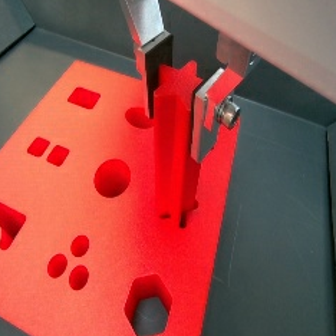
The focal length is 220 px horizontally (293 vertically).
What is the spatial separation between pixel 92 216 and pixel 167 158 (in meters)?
0.09

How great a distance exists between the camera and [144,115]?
0.891ft

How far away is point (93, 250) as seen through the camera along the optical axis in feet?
0.60

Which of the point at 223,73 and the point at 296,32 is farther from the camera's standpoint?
the point at 223,73

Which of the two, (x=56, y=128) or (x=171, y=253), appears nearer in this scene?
(x=171, y=253)

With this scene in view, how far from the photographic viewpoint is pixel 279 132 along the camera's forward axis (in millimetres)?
323

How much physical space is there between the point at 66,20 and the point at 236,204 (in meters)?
0.38

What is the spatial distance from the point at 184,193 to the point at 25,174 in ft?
0.52

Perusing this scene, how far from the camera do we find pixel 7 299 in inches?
6.37

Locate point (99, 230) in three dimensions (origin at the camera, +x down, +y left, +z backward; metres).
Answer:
(0.040, 0.058, -0.190)

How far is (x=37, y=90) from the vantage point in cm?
34.9

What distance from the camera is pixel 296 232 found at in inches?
9.84

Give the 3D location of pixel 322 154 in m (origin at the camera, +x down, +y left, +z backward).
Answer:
(-0.014, -0.212, -0.306)

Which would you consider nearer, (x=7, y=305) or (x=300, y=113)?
(x=7, y=305)

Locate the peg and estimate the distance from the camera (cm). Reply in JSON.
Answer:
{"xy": [174, 147], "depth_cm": 14.3}

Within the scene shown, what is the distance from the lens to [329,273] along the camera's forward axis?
0.752ft

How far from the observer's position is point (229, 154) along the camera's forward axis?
236 millimetres

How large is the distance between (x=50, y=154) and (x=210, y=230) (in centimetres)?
16.9
